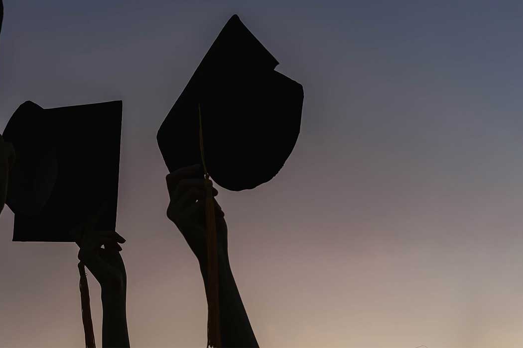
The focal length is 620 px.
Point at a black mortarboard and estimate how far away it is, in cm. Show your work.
Position in the image: (235, 113)
Edge pixels: (218, 183), (252, 35)
Apparent size = sqrt((252 - 218)**2 + (183 - 35)**2) = 152 px
Actual size ~ 23.9 cm
Depth = focal length * actual size / apparent size = 620 * 23.9 / 152 = 97.5 cm
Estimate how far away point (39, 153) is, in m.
1.07
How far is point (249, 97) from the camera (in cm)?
96.9
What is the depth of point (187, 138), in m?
0.95
